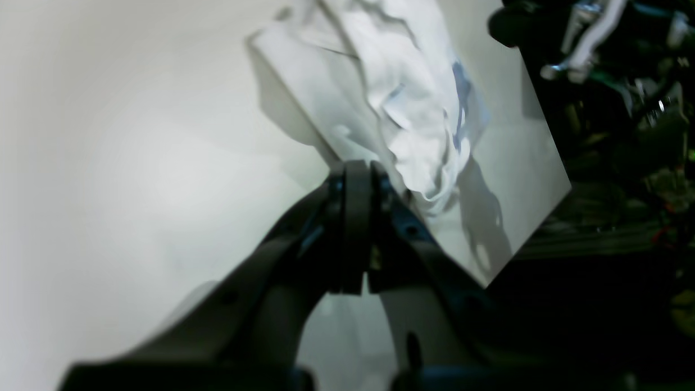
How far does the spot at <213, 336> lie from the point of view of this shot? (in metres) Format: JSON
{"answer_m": 0.054}

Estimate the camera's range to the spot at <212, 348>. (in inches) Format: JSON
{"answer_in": 2.0}

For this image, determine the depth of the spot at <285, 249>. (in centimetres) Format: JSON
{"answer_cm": 7.8}

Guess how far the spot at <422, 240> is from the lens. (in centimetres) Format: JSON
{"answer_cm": 7.9}

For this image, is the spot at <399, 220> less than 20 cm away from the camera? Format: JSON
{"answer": true}

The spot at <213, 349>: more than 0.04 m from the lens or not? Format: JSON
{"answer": true}

